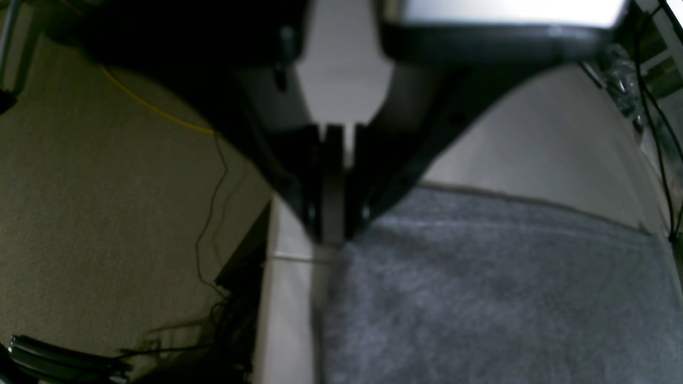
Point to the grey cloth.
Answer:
(495, 299)

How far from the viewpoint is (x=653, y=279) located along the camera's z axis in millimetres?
279

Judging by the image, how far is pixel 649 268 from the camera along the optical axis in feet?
0.93
